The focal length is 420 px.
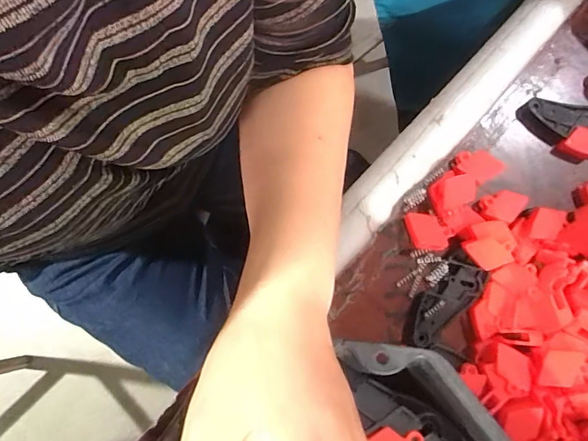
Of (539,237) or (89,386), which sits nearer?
(539,237)

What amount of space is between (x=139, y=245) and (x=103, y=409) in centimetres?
74.4

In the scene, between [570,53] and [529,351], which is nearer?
[529,351]

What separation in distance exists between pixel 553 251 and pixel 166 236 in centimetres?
40.7

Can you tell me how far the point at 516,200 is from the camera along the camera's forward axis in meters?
0.391

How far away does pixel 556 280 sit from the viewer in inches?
14.27

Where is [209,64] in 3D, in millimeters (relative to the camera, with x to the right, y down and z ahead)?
(-47, -87, 236)

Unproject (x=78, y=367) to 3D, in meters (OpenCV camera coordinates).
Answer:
(-0.534, 0.364, 1.052)

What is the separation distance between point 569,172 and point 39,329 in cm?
110.7

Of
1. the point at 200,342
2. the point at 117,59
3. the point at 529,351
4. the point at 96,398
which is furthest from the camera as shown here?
the point at 96,398

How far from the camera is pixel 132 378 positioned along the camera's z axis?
105.5 cm

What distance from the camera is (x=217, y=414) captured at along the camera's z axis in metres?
0.177

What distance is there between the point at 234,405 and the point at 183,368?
13.02 inches

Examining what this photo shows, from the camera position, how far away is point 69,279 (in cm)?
46.8

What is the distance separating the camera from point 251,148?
0.284 meters

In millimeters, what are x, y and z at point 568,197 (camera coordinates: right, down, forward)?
(266, -22, 403)

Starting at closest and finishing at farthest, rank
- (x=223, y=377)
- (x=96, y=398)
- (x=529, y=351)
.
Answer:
(x=223, y=377)
(x=529, y=351)
(x=96, y=398)

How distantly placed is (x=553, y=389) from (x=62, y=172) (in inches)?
15.76

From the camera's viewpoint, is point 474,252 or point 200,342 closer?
point 474,252

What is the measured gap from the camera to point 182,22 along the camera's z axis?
0.666ft

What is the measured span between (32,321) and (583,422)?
109.2 cm

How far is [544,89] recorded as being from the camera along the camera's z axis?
0.417m

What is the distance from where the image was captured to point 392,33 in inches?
22.25
